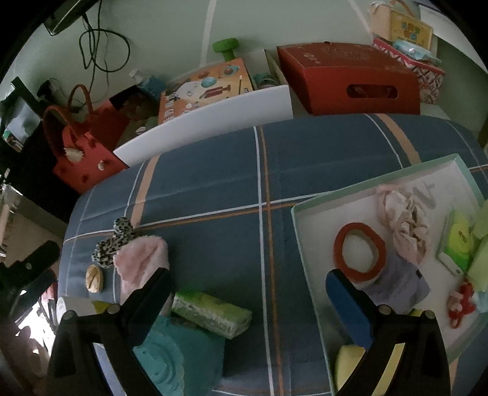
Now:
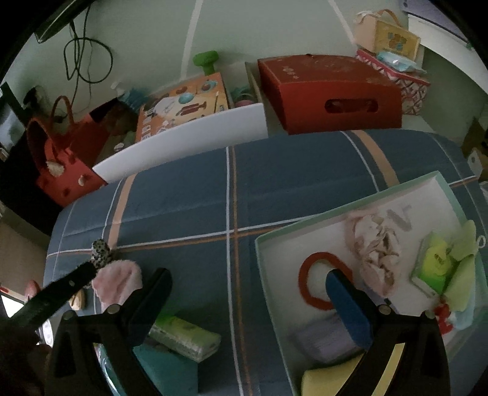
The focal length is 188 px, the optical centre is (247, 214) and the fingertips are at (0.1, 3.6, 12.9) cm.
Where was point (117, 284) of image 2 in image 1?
[141, 261]
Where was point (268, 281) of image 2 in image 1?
[305, 251]
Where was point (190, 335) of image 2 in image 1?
[220, 311]
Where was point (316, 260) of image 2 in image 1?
[350, 230]
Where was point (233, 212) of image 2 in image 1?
[265, 186]
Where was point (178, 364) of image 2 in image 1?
[206, 342]
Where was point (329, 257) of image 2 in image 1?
[363, 228]
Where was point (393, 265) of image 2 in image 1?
[424, 234]
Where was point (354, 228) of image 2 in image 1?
[385, 201]
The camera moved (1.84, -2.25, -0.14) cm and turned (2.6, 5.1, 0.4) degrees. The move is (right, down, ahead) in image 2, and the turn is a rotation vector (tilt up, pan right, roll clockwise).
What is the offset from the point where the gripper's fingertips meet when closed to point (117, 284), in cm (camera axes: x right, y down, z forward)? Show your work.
In image 1: (141, 261)
Lens distortion: too large to triangulate
Estimated depth ≈ 18.7 cm
Right of the camera ≈ -16.7 cm
Down from the camera ≈ 9.0 cm
Offset = (right, down, depth) − fingertips = (-16.7, 9.0, 18.7) − (0.1, 3.6, 12.9) = (-16.8, 5.4, 5.8) cm
Would closing now pinch that exact spot? no
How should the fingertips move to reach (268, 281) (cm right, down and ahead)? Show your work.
In image 1: (305, 251)
Lens distortion: too large to triangulate
Estimated depth ≈ 18.3 cm
Right of the camera ≈ 2.2 cm
Down from the camera ≈ 6.9 cm
Offset = (right, down, depth) − fingertips = (2.2, 6.9, 18.3) − (0.1, 3.6, 12.9) = (2.1, 3.3, 5.4) cm
Would closing now pinch that exact spot? no
